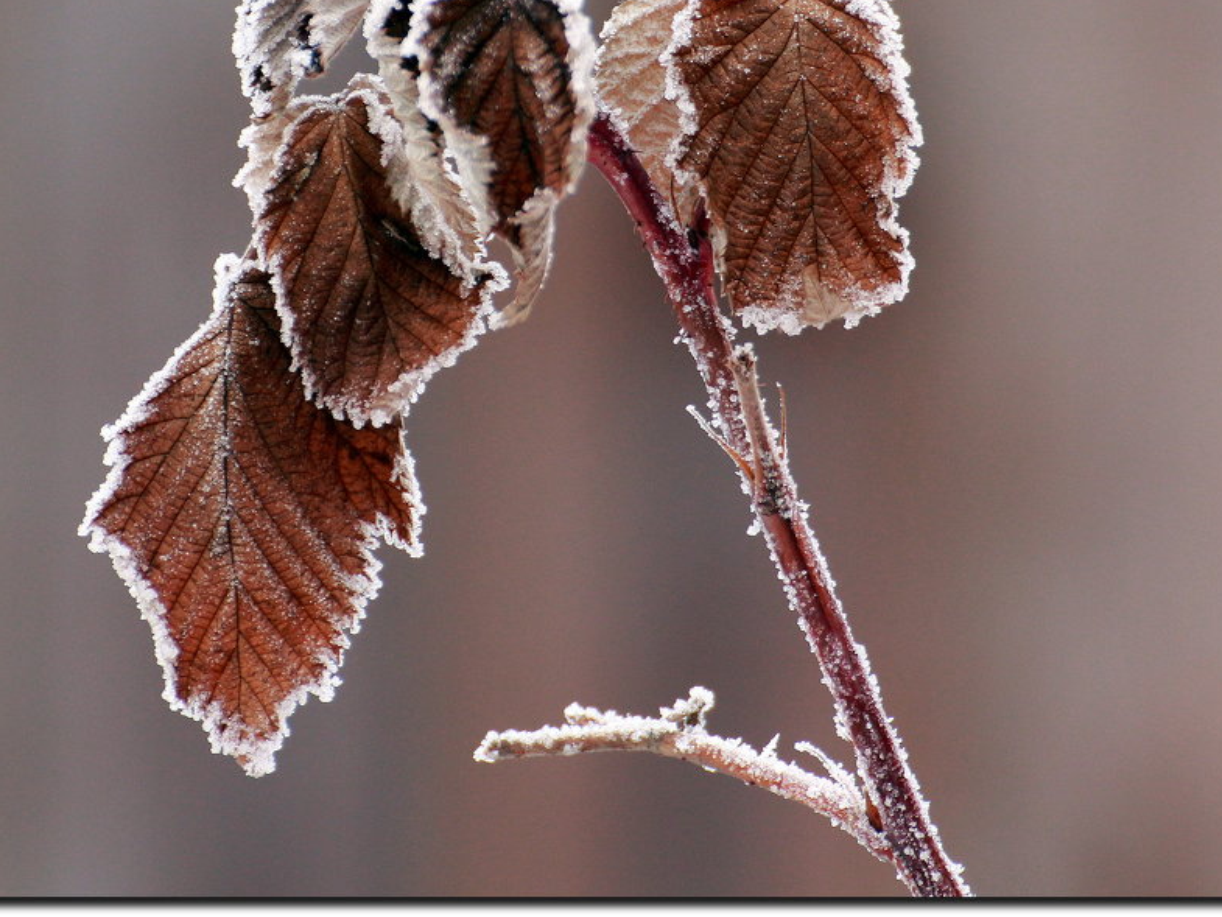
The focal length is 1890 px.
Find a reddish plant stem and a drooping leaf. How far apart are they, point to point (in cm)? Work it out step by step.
Reddish plant stem: at (780, 516), depth ~ 18.2 cm
Drooping leaf: at (248, 523), depth ~ 19.8 cm
Difference in the image plane ~ 5.4 cm
Depth difference = 19.8 - 18.2 = 1.6 cm
Straight-line distance = sqrt(difference in the image plane**2 + depth difference**2) = sqrt(5.4**2 + 1.6**2) = 5.6 cm
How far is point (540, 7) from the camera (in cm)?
17.0
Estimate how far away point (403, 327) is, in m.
0.190
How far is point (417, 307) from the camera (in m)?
0.191
